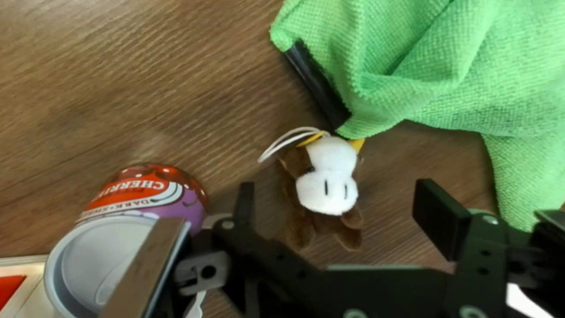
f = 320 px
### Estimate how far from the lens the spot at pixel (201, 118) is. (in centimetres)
Close to 18.3 centimetres.

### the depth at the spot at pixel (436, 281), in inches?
Approximately 3.5 inches.

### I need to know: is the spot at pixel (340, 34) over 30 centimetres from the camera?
no

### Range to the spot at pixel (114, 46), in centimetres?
Estimated at 16.0 centimetres.

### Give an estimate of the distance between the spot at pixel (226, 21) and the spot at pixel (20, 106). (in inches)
Looks like 4.4 inches.

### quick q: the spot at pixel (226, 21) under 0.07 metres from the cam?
no

